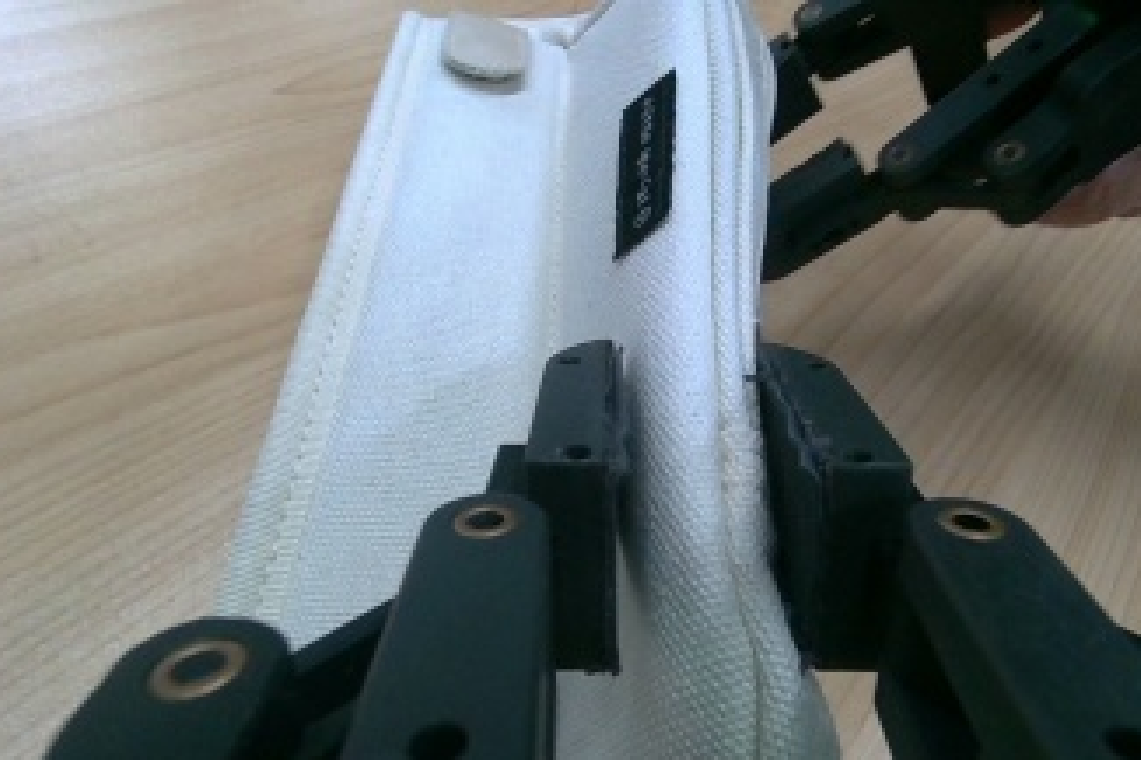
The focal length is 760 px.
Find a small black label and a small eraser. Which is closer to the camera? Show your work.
Small black label: at (645, 180), depth ~ 14.1 cm
Small eraser: at (484, 47), depth ~ 23.1 cm
Comparison: 14.1 < 23.1
Closer: small black label
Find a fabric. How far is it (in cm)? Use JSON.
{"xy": [474, 278], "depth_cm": 19.5}
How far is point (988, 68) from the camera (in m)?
0.157
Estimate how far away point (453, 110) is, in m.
0.223
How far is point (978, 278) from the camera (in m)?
0.280
